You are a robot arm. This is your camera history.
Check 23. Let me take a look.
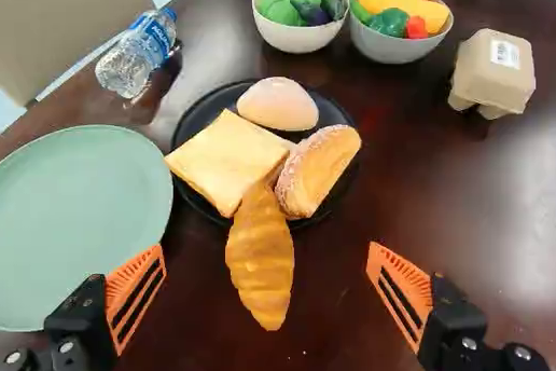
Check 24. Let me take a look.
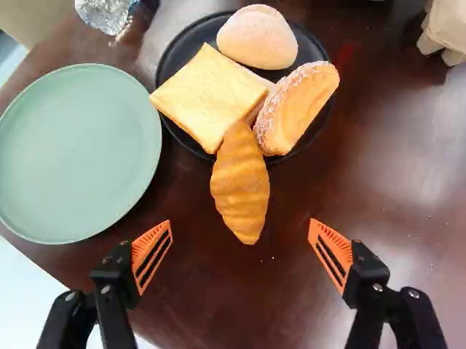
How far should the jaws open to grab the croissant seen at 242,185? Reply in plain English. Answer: The real-world width of the croissant seen at 242,185 is close to 2.6 inches.
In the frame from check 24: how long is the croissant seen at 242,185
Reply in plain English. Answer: A ruler laid along the croissant seen at 242,185 would read about 5.6 inches.
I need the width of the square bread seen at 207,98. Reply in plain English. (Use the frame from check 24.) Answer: Side to side, the width of the square bread seen at 207,98 is about 4.6 inches.
